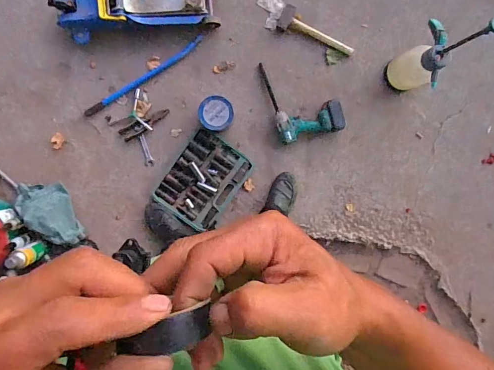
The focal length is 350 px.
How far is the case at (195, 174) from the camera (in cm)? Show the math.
Opposite edges: (229, 144), (176, 219)
True size across the line of sight: about 33.4 cm
Size in pixels = sqrt((229 - 176)^2 + (219 - 144)^2) = 92 px
Distance = focal length * true size / size in pixels = 350 * 33.4 / 92 = 127.1 cm
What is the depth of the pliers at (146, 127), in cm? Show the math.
Opposite edges: (119, 135), (170, 111)
True size across the line of sight: about 20.5 cm
Size in pixels = sqrt((170 - 119)^2 + (135 - 111)^2) = 56 px
Distance = focal length * true size / size in pixels = 350 * 20.5 / 56 = 128.1 cm
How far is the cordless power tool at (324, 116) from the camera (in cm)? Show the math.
Opposite edges: (261, 62), (287, 144)
True size across the line of sight: about 31.5 cm
Size in pixels = sqrt((287 - 261)^2 + (144 - 62)^2) = 86 px
Distance = focal length * true size / size in pixels = 350 * 31.5 / 86 = 128.2 cm
